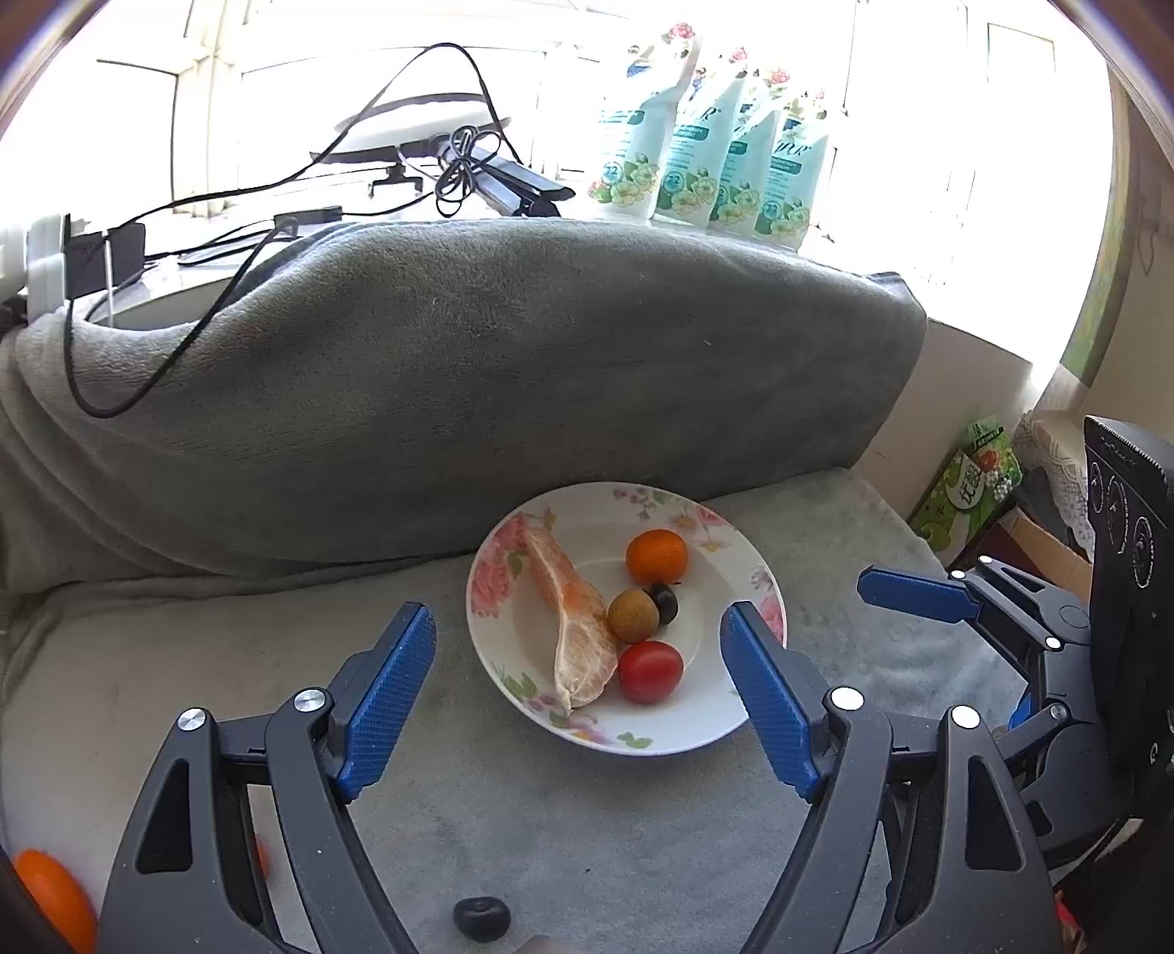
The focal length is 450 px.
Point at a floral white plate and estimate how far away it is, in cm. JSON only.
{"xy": [593, 521], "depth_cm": 29.0}
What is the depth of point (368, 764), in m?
0.07
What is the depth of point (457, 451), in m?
0.22
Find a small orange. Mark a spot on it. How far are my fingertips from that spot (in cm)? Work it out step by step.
Where the fingertips would meet: at (577, 605), depth ≈ 13.1 cm
Small orange: at (658, 555), depth ≈ 25.7 cm
Forward = object depth - fingertip depth = 25.7 - 13.1 = 12.6 cm
Right of the fingertips ≈ 4.6 cm
Down from the fingertips ≈ 0.4 cm
Total distance = √(forward² + right² + down²) = √(12.6² + 4.6² + 0.4²) = 13.4 cm
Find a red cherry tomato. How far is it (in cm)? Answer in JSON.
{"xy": [650, 671], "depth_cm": 20.5}
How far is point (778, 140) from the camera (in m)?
0.34
